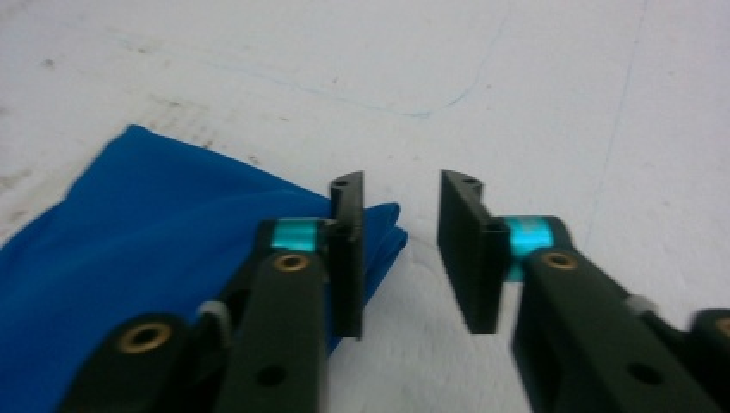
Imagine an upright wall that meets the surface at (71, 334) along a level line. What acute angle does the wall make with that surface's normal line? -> 12 deg
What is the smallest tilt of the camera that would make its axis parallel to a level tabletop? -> 57 deg
